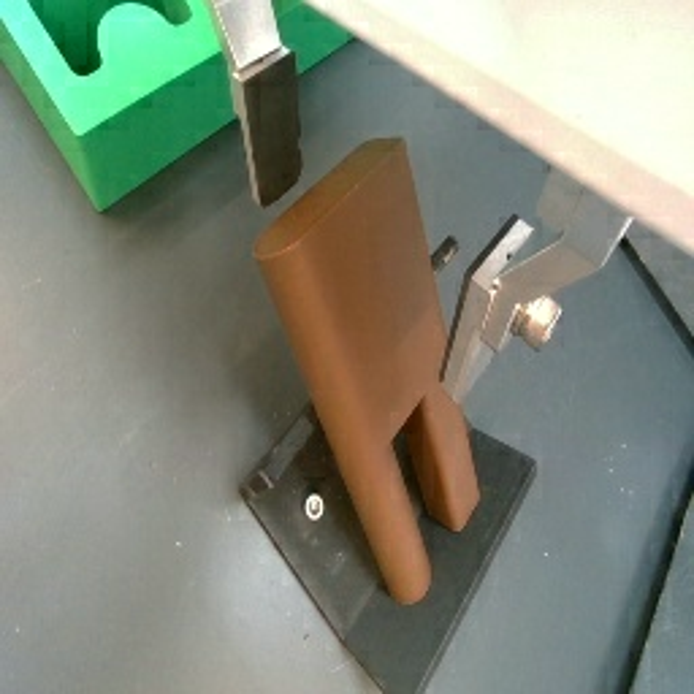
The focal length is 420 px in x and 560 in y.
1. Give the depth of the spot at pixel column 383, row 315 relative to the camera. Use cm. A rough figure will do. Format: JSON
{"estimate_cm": 15}
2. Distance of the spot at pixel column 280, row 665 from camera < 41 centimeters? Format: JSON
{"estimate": true}
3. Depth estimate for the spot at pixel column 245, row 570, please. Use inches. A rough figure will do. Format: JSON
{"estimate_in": 8}
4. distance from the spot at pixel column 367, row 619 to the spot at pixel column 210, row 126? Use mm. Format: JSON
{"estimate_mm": 220}
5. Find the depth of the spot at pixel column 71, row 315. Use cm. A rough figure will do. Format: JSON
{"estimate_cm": 21}
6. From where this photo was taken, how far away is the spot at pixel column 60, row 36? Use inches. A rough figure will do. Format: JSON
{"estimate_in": 8}
